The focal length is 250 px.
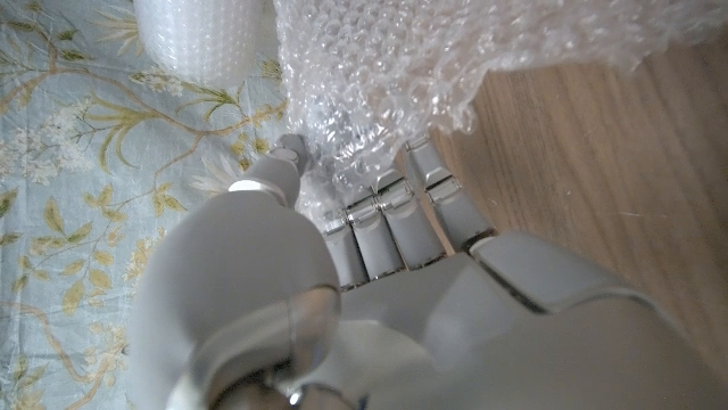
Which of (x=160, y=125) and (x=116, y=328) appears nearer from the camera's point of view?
(x=116, y=328)

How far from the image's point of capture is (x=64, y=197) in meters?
0.383

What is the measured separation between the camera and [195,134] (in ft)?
1.546

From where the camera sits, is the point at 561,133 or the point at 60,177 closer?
the point at 561,133

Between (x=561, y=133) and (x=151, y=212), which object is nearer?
(x=561, y=133)

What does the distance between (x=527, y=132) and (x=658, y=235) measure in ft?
0.287

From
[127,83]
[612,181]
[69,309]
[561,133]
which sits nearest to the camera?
[612,181]

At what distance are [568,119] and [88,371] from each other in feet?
1.898

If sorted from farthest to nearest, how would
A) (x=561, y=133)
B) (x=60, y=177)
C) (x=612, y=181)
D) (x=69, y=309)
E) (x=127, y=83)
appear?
(x=127, y=83) > (x=60, y=177) > (x=69, y=309) > (x=561, y=133) > (x=612, y=181)

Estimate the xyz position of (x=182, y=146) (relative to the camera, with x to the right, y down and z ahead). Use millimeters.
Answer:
(-314, -106, 453)

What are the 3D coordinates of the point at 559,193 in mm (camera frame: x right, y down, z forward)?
(131, -11, 165)

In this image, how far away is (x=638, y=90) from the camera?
4.98 inches

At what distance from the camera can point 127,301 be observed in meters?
0.369

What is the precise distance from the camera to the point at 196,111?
1.616 feet

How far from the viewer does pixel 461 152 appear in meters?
0.238

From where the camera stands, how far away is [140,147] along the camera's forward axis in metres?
0.426

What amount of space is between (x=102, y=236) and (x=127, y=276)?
6.9 cm

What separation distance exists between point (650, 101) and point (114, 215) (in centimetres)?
58.8

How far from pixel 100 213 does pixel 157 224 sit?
0.264ft

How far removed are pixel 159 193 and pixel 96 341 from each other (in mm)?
206

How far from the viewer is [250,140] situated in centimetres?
51.3

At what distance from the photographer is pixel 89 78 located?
0.439 metres

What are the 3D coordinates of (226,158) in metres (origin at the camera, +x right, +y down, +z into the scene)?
(-0.249, -0.091, 0.479)
